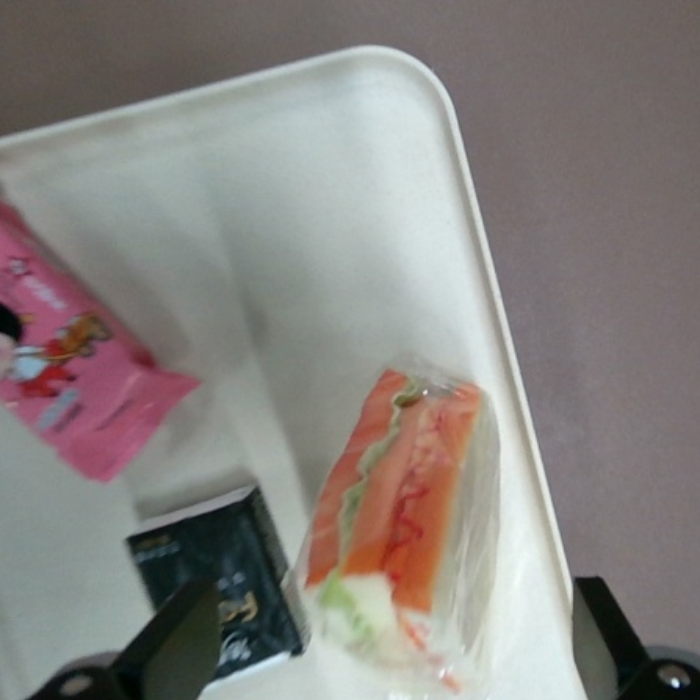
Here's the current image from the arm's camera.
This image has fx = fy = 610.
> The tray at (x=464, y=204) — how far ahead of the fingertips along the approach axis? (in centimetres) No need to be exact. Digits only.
12
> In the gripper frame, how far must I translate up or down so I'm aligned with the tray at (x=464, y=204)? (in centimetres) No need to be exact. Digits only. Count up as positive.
11
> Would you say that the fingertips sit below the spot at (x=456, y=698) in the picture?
No.
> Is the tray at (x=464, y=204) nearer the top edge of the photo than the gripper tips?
Yes.
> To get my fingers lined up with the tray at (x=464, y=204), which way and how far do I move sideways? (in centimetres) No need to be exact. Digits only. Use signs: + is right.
2
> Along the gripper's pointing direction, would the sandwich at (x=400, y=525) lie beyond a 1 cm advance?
Yes.
